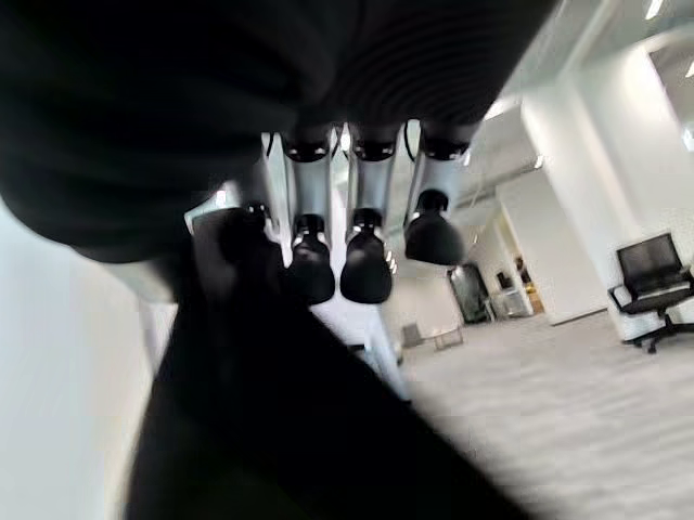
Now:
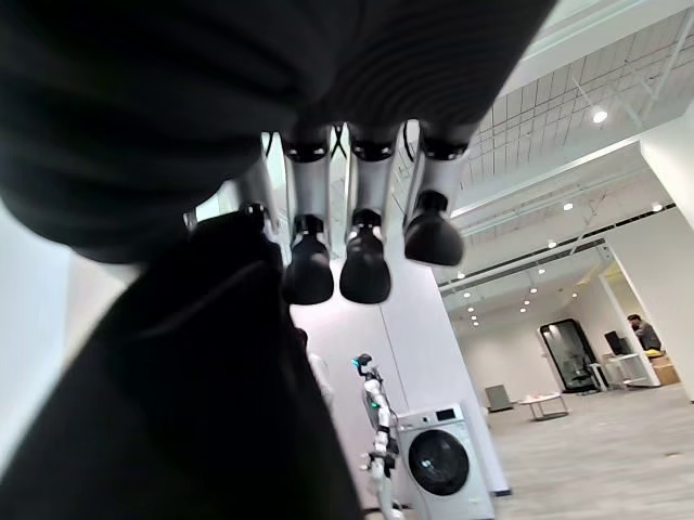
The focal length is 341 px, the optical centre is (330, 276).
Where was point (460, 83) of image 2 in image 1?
on the gripper
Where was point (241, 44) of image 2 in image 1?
on the gripper
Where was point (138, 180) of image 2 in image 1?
on the gripper
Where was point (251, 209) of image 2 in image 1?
on the gripper
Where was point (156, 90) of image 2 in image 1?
on the gripper
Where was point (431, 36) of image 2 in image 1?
on the gripper
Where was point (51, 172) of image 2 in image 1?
on the gripper
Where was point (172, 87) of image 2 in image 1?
on the gripper
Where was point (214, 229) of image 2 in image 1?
on the gripper
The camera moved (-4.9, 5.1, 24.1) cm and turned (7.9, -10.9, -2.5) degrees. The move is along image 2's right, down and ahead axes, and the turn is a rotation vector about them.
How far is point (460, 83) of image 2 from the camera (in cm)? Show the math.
Match in image 1: it moves with the camera, so can't triangulate
Depth ≈ 7.2 cm
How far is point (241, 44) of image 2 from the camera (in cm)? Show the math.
Match in image 1: it moves with the camera, so can't triangulate
Depth ≈ 5.3 cm
